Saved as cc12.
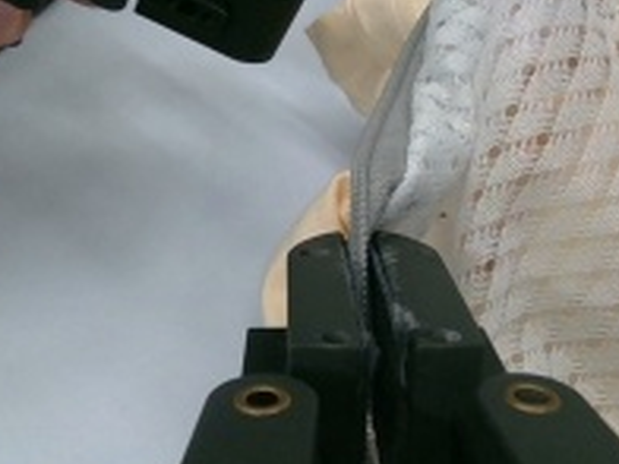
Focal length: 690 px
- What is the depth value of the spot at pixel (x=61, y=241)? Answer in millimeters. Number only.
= 271
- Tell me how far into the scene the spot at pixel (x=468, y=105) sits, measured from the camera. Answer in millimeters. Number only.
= 127
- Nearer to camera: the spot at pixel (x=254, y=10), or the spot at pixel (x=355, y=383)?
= spot at pixel (x=355, y=383)
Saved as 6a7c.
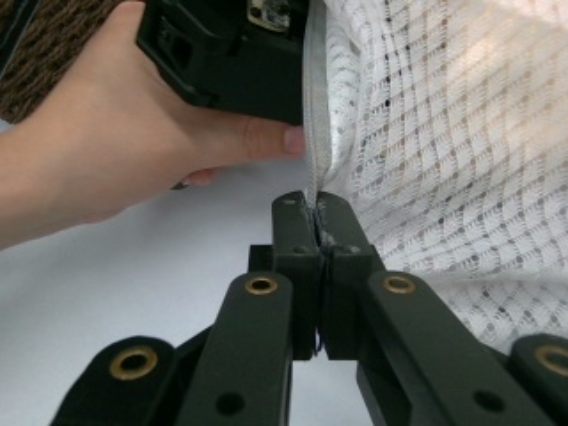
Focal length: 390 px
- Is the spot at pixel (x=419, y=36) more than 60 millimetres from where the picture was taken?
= Yep
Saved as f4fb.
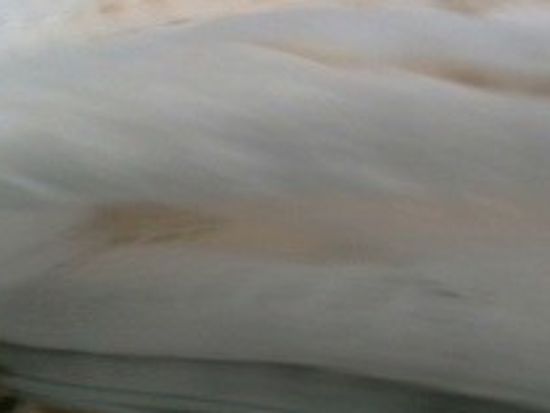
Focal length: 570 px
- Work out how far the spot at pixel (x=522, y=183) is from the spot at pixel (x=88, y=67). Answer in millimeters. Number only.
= 153
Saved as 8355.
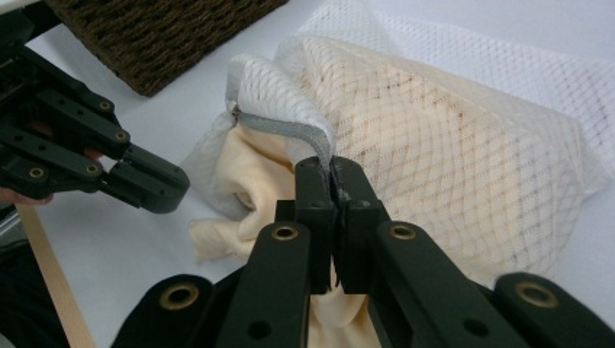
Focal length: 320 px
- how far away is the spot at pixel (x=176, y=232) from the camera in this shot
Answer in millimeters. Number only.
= 245
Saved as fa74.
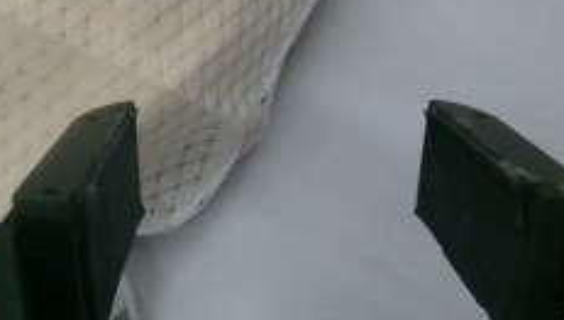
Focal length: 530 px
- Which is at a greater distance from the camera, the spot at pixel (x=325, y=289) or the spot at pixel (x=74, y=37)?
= spot at pixel (x=325, y=289)
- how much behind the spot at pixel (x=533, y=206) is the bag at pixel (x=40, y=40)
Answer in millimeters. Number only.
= 62
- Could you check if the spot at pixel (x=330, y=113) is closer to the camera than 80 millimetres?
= Nope
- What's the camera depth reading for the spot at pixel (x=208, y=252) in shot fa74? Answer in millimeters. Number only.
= 170
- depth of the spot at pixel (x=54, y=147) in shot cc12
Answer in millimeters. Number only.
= 300
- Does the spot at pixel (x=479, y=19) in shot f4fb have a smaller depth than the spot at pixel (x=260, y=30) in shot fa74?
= Nope
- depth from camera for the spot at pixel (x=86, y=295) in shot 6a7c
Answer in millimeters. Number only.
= 226
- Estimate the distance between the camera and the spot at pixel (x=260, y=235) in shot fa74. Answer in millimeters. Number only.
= 169
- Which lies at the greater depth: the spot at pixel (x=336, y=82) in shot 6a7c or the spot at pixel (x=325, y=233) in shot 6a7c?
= spot at pixel (x=336, y=82) in shot 6a7c
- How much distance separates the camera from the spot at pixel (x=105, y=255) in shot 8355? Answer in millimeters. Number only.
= 248
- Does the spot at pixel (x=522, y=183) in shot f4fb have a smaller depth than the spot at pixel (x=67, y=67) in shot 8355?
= Yep
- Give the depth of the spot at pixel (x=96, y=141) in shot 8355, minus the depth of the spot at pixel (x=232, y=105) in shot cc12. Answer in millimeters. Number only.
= -101
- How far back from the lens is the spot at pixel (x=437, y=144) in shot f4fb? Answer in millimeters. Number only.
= 191
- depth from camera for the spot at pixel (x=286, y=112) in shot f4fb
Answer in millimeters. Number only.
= 196
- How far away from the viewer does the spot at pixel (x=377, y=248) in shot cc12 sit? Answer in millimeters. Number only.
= 106
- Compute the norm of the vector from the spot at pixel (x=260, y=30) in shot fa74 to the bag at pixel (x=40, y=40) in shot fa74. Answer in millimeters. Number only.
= 62
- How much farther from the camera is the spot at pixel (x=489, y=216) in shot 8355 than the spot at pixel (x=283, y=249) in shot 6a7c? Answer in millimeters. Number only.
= 80
